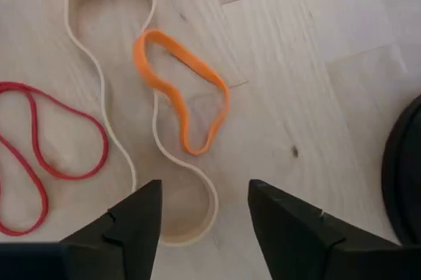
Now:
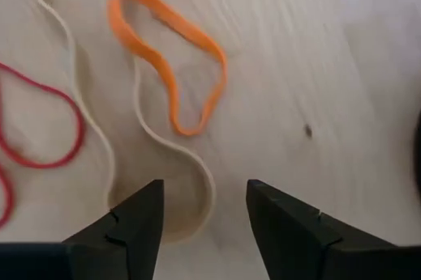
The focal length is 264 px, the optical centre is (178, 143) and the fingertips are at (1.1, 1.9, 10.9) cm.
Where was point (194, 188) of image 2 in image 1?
[199, 197]
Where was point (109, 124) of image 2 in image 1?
[131, 143]
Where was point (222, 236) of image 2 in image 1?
[223, 238]
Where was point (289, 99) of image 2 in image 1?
[280, 124]
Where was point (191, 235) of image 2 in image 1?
[196, 237]
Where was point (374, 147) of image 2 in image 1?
[349, 166]
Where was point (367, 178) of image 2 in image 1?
[343, 192]
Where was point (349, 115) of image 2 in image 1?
[329, 139]
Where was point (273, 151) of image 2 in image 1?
[266, 168]
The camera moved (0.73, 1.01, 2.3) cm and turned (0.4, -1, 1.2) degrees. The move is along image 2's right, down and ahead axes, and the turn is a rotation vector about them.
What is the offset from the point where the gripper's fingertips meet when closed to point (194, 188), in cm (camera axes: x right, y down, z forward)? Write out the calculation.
Match in image 1: (199, 197)
Lens distortion: small
Corrected for the turn = (199, 197) rotated by (-0.4, 1, -1.2) degrees = (205, 199)
Disparity in x = 205 - 194 = 11 px
Pixels from centre = 205 - 178 = 27 px
Depth = (focal length * move right - pixels from centre * move ahead) / disparity = (264 * 0.73 - 27 * 2.3) / 11 = (192.72 - 62.1) / 11 = 130.62 / 11 = 11.9 cm
Right of the camera = (x - centre x) * depth / focal length = (194 - 178) * 11.9 / 264 = 0.7 cm
Down from the camera = (y - centre y) * depth / focal length = (188 - 143) * 11.9 / 264 = 2.0 cm
Offset = (right, down, depth) - fingertips = (0.7, 2.0, 11.9) - (1.1, 1.9, 10.9) = (-0.4, 0.1, 1.0) cm
Between the fingers? maybe
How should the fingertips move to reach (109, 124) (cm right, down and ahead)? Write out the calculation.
Match in image 1: (131, 143)
Lens distortion: small
Corrected for the turn = (131, 143) rotated by (-0.4, 1, -1.2) degrees = (136, 146)
Disparity in x = 136 - 109 = 27 px
Pixels from centre = 136 - 178 = -42 px
Depth = (focal length * move right - pixels from centre * move ahead) / disparity = (264 * 0.73 - (-42) * 2.3) / 27 = (192.72 - (-96.6)) / 27 = 289.32 / 27 = 10.7 cm
Right of the camera = (x - centre x) * depth / focal length = (109 - 178) * 10.7 / 264 = -2.8 cm
Down from the camera = (y - centre y) * depth / focal length = (124 - 143) * 10.7 / 264 = -0.8 cm
Offset = (right, down, depth) - fingertips = (-2.8, -0.8, 10.7) - (1.1, 1.9, 10.9) = (-3.9, -2.7, -0.2) cm
Between the fingers? no
